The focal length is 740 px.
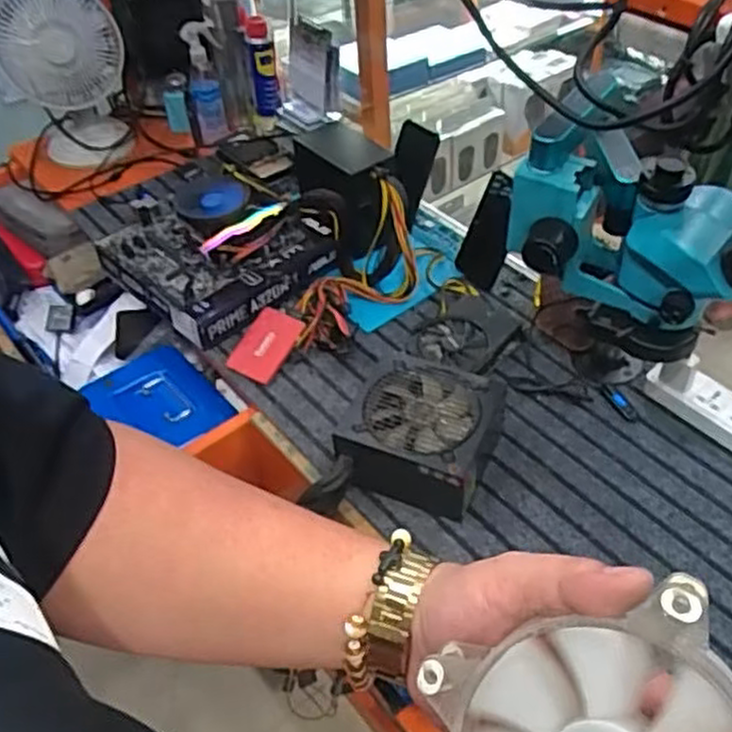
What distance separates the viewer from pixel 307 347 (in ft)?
3.33

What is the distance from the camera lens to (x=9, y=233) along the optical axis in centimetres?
142.8

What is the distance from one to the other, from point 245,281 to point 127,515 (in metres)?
0.70

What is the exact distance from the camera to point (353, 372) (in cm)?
99.6

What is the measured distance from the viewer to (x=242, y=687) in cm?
149.7

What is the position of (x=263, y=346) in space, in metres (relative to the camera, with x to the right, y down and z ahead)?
(-0.134, -0.027, 1.003)

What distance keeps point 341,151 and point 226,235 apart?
8.83 inches

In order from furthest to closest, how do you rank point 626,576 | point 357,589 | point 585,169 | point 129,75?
point 129,75, point 585,169, point 357,589, point 626,576

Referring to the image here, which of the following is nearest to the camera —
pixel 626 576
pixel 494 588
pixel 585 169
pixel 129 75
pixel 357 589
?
pixel 626 576

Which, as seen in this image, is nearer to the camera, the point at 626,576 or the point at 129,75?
the point at 626,576

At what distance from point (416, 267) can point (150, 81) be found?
763mm

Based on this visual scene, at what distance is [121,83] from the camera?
154.6 centimetres

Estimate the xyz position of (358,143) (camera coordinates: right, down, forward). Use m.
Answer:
(-0.008, -0.341, 1.130)

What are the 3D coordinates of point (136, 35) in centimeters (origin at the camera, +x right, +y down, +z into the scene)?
(-42.4, -61.7, 139.9)

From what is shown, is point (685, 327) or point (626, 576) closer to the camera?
point (626, 576)

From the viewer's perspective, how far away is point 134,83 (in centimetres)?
151.0

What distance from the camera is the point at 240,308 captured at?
40.96 inches

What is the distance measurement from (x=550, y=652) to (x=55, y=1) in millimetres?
1444

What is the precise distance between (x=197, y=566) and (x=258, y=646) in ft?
0.17

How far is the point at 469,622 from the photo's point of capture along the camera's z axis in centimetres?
32.0

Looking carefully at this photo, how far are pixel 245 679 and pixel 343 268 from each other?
88.8 cm

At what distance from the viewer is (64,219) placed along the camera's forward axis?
53.36 inches

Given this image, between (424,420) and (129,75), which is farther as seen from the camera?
(129,75)
